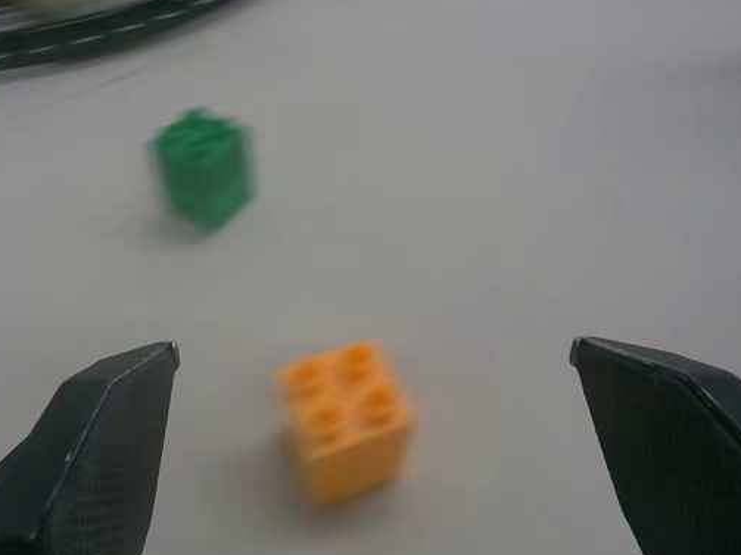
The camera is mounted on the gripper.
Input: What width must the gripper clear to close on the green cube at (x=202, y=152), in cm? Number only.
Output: 3.6
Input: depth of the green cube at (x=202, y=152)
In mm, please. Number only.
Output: 227
